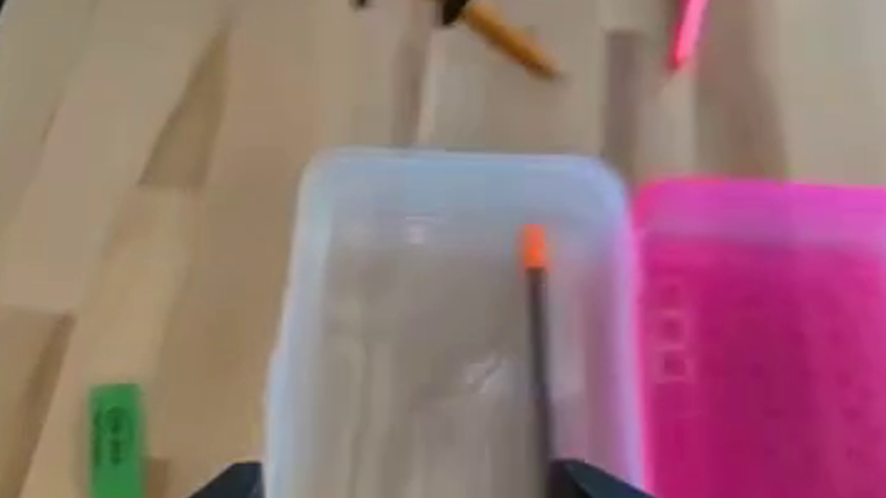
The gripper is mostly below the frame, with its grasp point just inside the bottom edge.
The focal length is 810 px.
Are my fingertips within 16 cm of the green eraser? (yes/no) no
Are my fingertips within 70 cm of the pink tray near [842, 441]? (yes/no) yes
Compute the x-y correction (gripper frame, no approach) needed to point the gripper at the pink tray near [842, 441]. 19.1 cm right / 8.7 cm down
